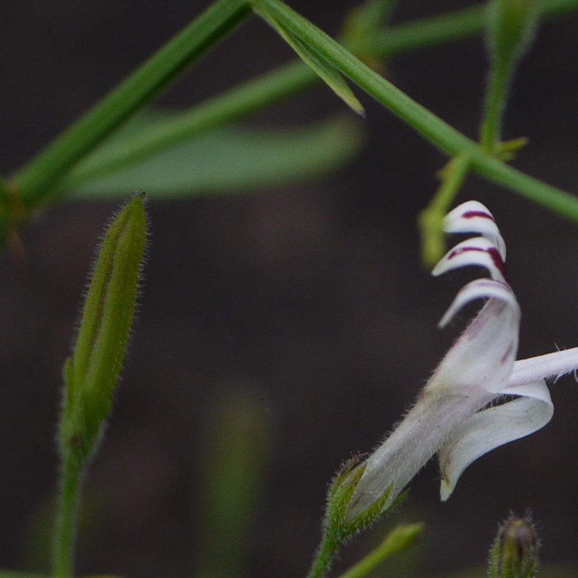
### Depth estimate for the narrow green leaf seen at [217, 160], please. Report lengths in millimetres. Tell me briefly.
95 mm or so.

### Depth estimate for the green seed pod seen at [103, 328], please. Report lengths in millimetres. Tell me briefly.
69 mm or so.

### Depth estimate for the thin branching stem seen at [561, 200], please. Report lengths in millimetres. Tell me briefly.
76 mm or so.

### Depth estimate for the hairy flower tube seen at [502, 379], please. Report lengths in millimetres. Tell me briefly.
67 mm or so.

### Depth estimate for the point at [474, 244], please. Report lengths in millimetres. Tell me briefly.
65 mm or so.

